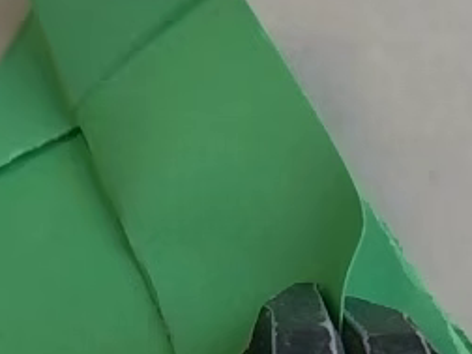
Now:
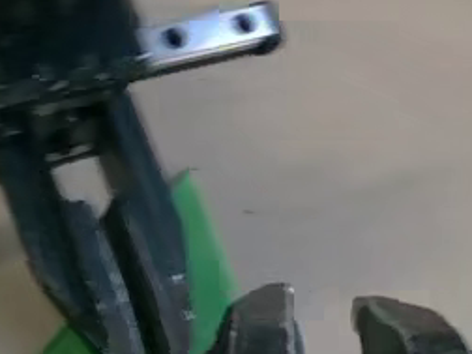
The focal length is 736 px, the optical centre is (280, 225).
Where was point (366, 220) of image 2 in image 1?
out of view
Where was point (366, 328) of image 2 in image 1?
on the gripper
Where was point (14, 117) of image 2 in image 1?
out of view
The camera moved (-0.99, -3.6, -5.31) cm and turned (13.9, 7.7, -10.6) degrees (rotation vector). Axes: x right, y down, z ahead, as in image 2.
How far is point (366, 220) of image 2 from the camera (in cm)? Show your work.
Match in image 1: out of view, so can't triangulate
Depth ≈ 21.3 cm
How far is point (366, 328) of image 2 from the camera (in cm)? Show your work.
Match in image 1: it moves with the camera, so can't triangulate
Depth ≈ 9.2 cm
